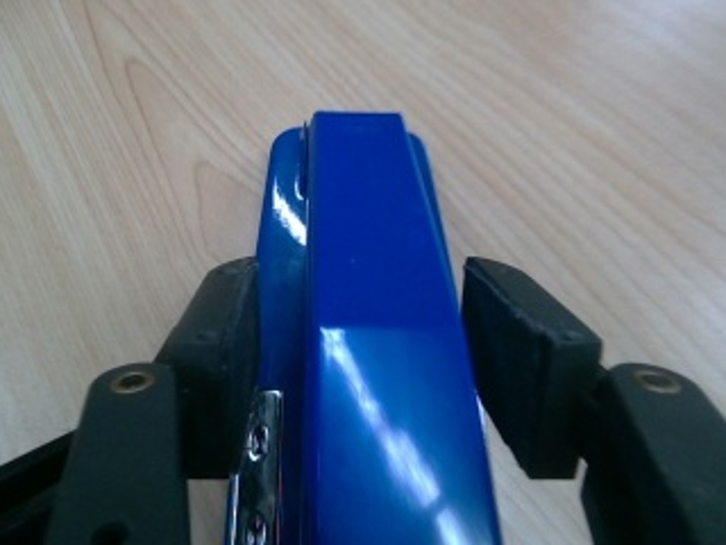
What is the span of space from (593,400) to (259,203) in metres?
0.11

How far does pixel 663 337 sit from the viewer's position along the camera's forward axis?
143mm

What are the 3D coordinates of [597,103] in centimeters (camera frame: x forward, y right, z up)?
(18.9, 8.6, 6.3)

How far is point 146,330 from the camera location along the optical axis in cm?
12.8

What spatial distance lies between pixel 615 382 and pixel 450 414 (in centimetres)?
2.3

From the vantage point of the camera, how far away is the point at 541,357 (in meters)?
0.07

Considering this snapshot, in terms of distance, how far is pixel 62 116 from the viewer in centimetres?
16.1

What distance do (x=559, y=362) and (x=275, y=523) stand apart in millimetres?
52

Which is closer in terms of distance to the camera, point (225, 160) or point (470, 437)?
point (470, 437)

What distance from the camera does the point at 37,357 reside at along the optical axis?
12.1cm

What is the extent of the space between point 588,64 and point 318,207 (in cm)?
16.4

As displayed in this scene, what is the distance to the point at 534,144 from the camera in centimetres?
17.5

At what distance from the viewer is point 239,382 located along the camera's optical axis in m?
0.07

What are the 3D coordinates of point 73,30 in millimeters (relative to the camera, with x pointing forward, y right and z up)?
(183, -113, 95)

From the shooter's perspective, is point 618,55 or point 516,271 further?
point 618,55

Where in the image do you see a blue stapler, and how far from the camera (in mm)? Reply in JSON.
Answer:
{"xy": [377, 341], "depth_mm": 70}

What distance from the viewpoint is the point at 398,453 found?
6.2 cm

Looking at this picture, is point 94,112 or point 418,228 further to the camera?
point 94,112
